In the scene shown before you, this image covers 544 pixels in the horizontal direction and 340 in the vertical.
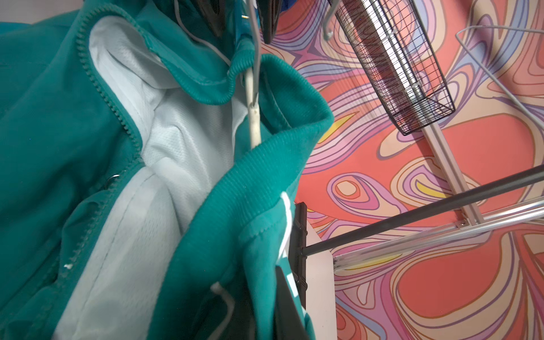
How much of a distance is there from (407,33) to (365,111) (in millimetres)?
191

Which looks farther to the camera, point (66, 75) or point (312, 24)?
point (312, 24)

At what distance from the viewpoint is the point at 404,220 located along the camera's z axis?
1.316ft

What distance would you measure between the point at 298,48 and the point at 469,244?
0.743 metres

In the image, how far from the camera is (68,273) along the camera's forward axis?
9.4 centimetres

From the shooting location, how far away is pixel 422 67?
0.498 m

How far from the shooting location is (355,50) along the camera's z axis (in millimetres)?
517

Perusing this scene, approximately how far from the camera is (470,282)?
494 mm

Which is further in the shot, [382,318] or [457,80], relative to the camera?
[382,318]

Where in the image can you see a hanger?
[253, 97]

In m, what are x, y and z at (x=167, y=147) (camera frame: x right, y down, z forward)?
(-0.075, -0.017, 0.150)

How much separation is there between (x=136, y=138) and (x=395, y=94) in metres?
0.625

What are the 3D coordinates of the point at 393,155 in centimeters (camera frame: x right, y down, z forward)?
(41.2, -4.1, 59.9)

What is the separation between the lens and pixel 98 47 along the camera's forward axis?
11.5 cm

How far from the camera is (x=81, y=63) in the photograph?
110 millimetres

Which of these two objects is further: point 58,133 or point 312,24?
point 312,24

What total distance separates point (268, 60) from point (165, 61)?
0.222 ft

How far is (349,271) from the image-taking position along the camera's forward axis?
29.28 inches
